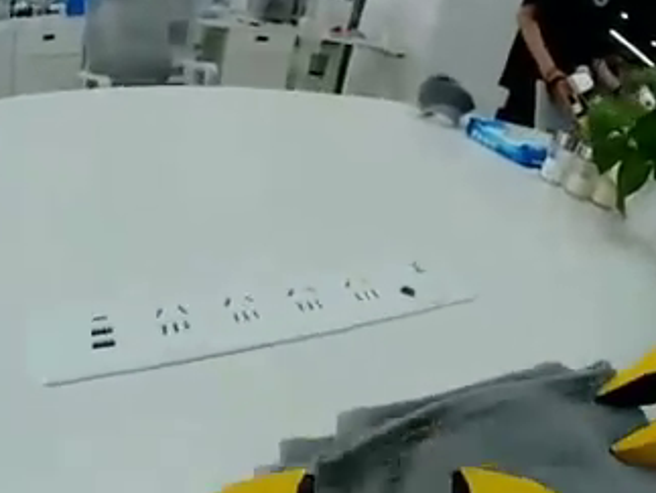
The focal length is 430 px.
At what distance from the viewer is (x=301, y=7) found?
9.927ft

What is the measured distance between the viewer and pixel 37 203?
0.313 metres

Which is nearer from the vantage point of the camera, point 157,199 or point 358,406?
point 358,406

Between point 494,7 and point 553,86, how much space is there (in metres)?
1.937

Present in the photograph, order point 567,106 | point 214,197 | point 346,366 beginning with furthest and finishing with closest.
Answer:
point 567,106, point 214,197, point 346,366

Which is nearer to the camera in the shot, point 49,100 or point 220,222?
point 220,222

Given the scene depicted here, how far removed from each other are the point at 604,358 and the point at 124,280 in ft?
1.167

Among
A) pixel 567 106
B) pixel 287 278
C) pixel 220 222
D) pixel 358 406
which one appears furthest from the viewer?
pixel 567 106

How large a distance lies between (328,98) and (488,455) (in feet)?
2.487

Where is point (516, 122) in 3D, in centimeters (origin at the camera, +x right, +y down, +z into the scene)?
(63.8, -44.3, 135.2)

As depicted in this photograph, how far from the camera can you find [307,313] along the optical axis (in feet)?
0.878

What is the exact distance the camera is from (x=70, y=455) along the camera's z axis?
0.496ft

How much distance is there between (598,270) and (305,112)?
494 millimetres

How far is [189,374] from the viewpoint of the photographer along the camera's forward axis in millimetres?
208

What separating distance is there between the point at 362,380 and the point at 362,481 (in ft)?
0.269

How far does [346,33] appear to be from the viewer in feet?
8.868

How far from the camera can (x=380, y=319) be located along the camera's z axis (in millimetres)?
276

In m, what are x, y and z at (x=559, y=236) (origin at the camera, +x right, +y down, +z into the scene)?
(0.278, -0.016, 0.469)

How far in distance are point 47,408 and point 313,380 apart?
0.468 ft

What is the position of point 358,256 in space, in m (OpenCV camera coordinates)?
(0.024, 0.008, 0.336)

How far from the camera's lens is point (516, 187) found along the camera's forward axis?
595 millimetres

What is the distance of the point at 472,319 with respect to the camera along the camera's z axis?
0.294 meters

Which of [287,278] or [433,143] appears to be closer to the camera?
[287,278]
